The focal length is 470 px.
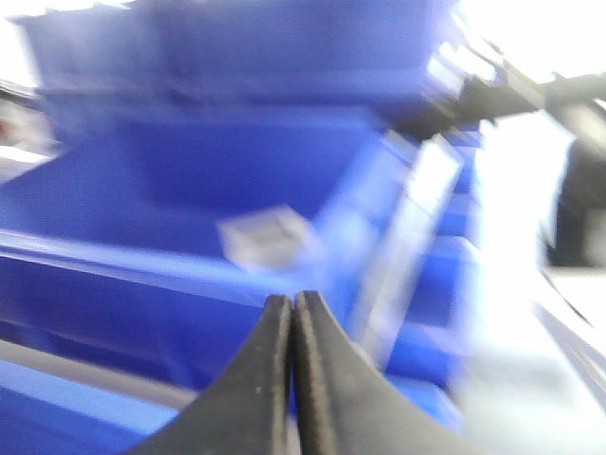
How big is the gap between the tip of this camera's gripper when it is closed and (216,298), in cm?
21.1

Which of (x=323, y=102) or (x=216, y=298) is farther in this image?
(x=323, y=102)

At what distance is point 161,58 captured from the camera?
69.7 centimetres

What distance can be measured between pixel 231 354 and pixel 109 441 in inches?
3.33

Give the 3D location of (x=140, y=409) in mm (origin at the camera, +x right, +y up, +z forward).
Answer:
(-77, -100, 234)

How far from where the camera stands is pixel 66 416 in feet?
0.815

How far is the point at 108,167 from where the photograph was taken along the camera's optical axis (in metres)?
0.702

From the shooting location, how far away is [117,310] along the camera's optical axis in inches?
15.73

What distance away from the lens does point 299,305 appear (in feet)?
0.356

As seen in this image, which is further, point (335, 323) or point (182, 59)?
point (182, 59)

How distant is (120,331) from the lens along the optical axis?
421 millimetres

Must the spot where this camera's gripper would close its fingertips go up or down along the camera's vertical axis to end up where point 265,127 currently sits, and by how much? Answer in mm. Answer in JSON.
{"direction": "up", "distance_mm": 136}

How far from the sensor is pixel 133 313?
1.286 ft

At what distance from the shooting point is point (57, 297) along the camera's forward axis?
1.398ft

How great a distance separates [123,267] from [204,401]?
31.0cm

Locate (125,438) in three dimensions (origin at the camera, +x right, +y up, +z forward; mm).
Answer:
(-85, -115, 236)

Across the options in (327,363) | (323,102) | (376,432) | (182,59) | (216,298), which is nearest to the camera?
(376,432)

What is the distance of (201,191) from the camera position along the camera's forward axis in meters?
0.733

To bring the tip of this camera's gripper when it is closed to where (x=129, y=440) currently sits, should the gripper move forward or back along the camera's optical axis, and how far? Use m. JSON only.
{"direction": "forward", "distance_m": 0.115}

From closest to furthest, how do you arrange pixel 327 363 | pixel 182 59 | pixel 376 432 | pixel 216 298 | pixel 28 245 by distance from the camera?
pixel 376 432 < pixel 327 363 < pixel 216 298 < pixel 28 245 < pixel 182 59

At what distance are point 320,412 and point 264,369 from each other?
0.047 ft

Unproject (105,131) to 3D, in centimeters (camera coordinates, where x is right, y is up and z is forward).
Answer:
(-28.1, 11.3, 69.8)

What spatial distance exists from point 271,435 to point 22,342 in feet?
1.752

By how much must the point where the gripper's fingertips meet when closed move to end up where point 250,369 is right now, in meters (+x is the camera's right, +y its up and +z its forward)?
(-0.008, 0.002, -0.038)

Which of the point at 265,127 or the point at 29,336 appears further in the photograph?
the point at 265,127

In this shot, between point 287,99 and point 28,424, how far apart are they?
0.457 m

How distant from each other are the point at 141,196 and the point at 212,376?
0.485m
